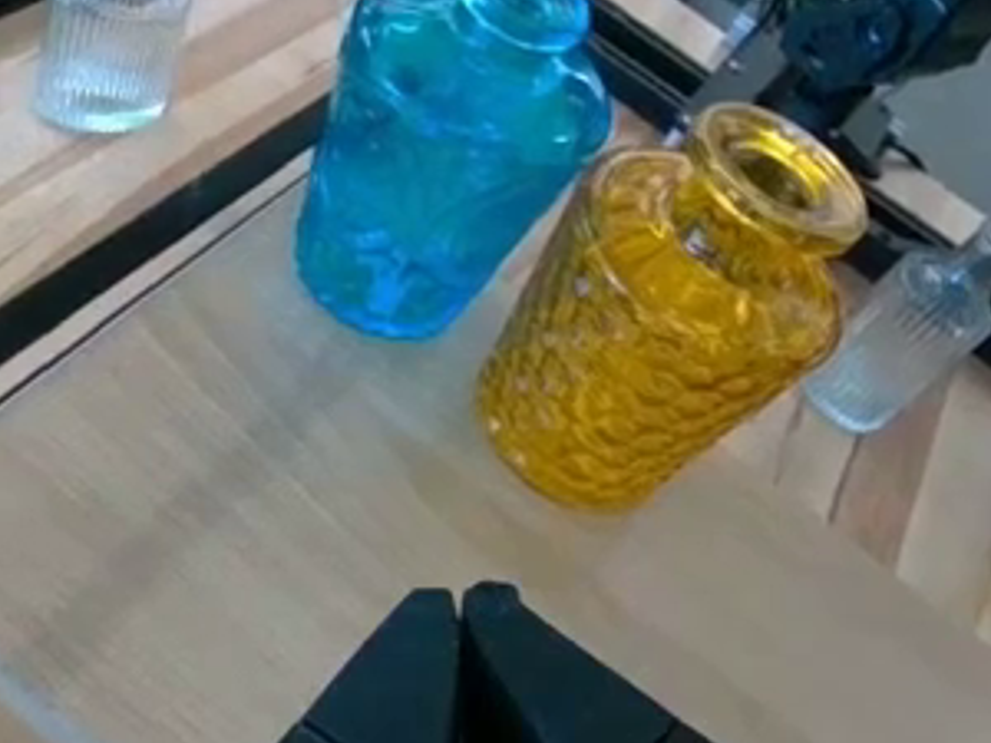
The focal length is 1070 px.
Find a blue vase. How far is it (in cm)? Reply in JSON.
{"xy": [470, 117], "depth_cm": 25.3}
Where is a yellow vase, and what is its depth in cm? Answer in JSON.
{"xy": [675, 321], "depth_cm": 24.5}
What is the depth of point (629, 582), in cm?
28.8
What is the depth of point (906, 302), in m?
0.57
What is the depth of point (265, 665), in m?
0.24
